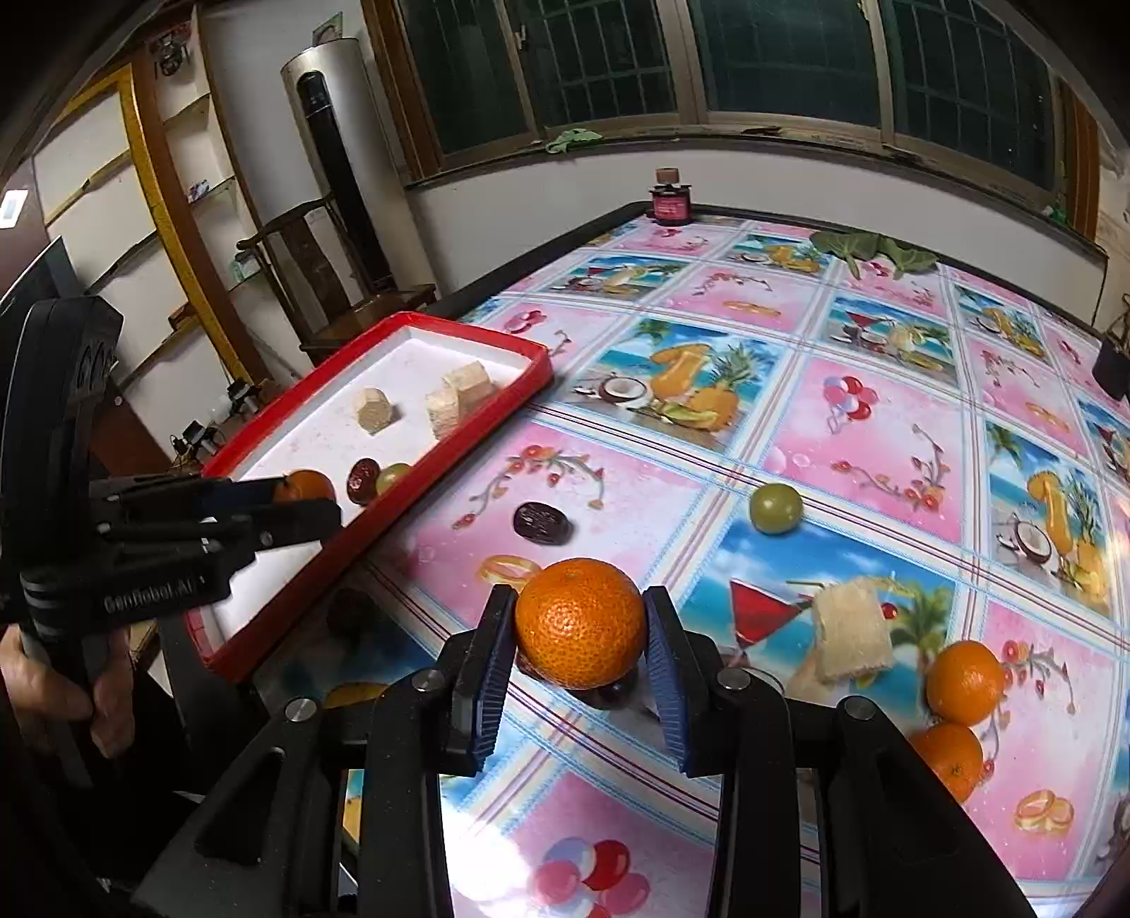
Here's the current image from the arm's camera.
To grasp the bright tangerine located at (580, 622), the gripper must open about 3.4 centimetres.
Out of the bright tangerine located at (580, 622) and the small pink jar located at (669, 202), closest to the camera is the bright tangerine.
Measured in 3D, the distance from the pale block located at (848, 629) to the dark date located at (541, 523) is 14.2 centimetres.
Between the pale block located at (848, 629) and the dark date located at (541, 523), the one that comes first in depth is the pale block.
